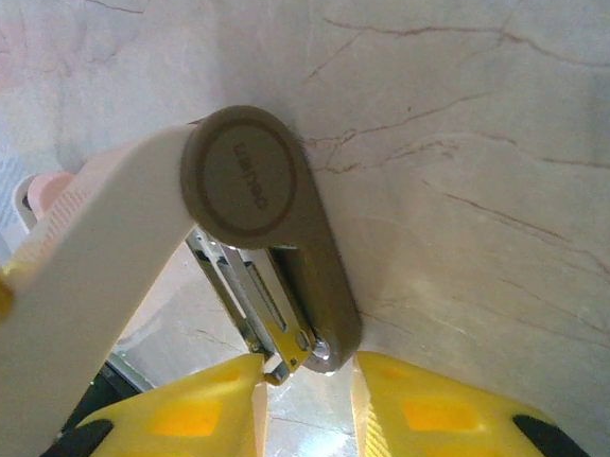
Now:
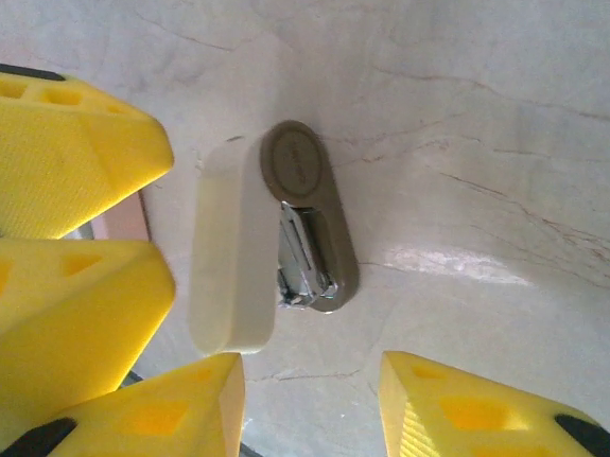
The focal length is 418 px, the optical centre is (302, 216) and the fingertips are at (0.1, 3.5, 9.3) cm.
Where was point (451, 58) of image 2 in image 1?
out of view
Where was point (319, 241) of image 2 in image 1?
[299, 287]
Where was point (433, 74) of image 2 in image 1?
[422, 25]
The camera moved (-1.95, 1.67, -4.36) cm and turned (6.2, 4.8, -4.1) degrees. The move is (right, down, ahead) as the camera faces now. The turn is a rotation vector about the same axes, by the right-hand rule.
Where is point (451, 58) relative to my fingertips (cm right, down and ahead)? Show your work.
Same point in image 1: out of view, so can't triangulate
Estimated depth ~ 9.9 cm
Right of the camera = (x - centre x) * depth / focal length = (451 - 302) * 9.9 / 418 = 3.5 cm
Down from the camera = (y - centre y) * depth / focal length = (58 - 216) * 9.9 / 418 = -3.7 cm
From the fingertips = (right, down, depth) - fingertips = (3.5, -3.7, 9.9) - (0.1, 3.5, 9.3) = (3.4, -7.2, 0.6) cm
Between the fingers? no
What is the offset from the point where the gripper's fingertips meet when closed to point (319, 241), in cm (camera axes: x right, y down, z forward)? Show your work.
Same point in image 1: (299, 287)
Lens distortion: small
Corrected for the turn = (299, 287) rotated by (-6.2, -4.8, 4.1) degrees = (256, 333)
Parallax in y = 333 - 241 = 92 px
Pixels from centre = 333 - 216 = 117 px
Depth = (focal length * move down - pixels from centre * move ahead) / parallax = (418 * 1.67 - 117 * (-4.36)) / 92 = (698.06 - (-510.12)) / 92 = 1208.18 / 92 = 13.1 cm
Right of the camera = (x - centre x) * depth / focal length = (319 - 302) * 13.1 / 418 = 0.5 cm
Down from the camera = (y - centre y) * depth / focal length = (241 - 216) * 13.1 / 418 = 0.8 cm
From the fingertips = (right, down, depth) - fingertips = (0.5, 0.8, 13.1) - (0.1, 3.5, 9.3) = (0.4, -2.7, 3.8) cm
Between the fingers? no
